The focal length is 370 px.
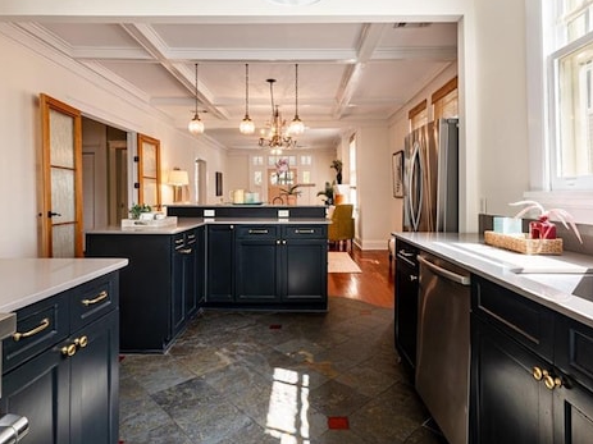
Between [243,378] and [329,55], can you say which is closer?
[243,378]

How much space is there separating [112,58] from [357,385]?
13.8 ft

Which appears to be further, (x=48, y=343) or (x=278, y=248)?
(x=278, y=248)

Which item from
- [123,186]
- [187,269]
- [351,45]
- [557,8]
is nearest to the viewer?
[557,8]

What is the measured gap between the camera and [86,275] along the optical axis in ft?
4.30

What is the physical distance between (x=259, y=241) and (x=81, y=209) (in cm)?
222

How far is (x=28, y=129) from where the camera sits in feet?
11.8

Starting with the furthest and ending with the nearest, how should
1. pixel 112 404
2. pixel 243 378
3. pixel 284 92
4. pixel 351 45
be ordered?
pixel 284 92 → pixel 351 45 → pixel 243 378 → pixel 112 404

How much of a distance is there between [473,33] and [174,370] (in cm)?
328

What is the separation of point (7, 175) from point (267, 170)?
9.79 meters

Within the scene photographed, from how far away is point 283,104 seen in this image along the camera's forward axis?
6.54 meters

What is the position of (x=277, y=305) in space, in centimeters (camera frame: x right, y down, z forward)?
(-20, 86, 387)

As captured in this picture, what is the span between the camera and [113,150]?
7.24m

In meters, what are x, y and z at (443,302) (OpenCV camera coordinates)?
(0.70, 0.38, 1.77)

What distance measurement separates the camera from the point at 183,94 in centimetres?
593

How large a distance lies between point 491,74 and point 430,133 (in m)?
0.57

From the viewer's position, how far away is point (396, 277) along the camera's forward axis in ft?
9.21

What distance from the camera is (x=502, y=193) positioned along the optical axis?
241 cm

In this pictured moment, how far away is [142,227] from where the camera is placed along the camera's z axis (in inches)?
120

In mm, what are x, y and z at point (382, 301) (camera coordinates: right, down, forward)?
(969, 887, 4180)

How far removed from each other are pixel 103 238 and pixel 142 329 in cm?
77

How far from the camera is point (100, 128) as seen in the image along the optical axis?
276 inches

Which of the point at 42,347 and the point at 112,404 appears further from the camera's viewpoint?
the point at 112,404
